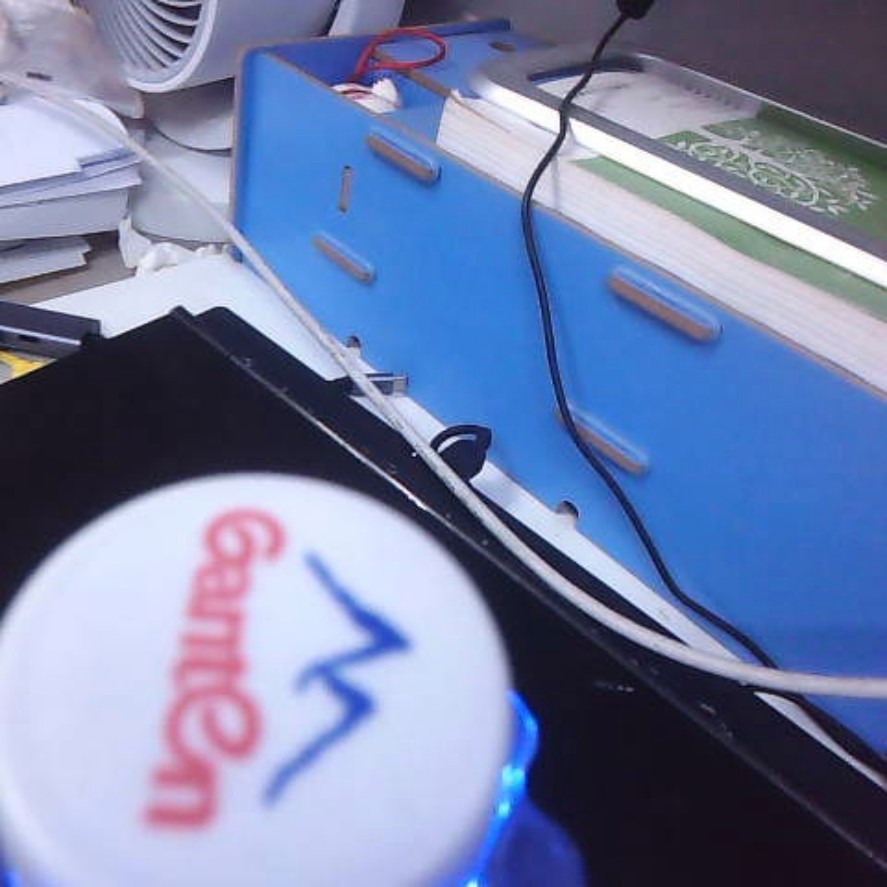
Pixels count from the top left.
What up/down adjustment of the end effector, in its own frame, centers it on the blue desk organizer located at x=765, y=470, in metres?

0.073 m down.

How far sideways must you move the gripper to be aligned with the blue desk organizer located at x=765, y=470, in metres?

0.148 m to the right.

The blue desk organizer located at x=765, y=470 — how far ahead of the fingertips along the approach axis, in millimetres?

175 mm.

